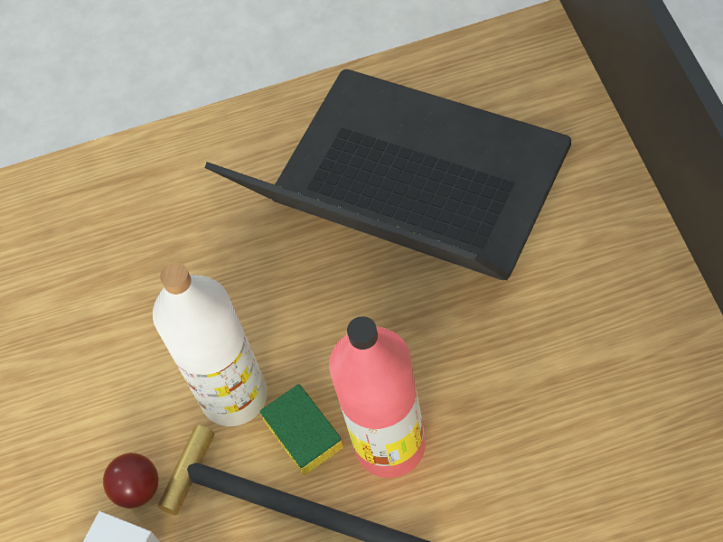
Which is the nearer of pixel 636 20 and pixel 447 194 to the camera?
pixel 636 20

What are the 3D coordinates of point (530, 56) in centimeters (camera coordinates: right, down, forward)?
(24.6, -31.3, 177.7)

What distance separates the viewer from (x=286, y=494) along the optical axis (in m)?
1.461

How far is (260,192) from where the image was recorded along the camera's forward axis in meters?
1.618

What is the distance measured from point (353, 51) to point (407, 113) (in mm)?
1113

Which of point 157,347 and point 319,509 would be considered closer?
point 319,509

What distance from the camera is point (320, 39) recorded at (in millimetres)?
2839

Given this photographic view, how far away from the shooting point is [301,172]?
170.6 cm

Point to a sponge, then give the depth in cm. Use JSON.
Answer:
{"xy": [302, 429], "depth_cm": 149.1}

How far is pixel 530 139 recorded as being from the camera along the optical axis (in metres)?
1.690

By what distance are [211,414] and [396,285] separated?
0.297 meters

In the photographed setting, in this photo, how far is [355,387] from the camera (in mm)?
1275

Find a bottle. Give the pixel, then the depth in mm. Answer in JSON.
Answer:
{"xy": [209, 346], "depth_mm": 1352}

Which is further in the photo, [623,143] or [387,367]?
[623,143]

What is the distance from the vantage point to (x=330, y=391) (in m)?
1.547

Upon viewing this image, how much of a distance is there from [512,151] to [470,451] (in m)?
0.439

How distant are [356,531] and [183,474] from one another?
8.92 inches

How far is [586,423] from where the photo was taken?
1487 millimetres

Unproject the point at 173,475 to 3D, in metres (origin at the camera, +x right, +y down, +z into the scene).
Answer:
(-0.229, 0.250, 1.488)
